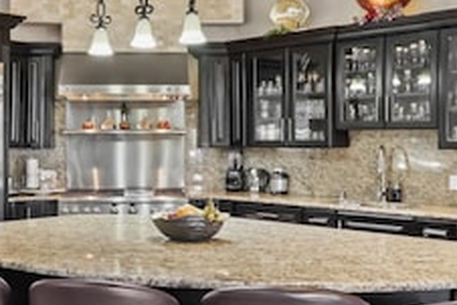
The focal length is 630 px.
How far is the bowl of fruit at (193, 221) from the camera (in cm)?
305.1
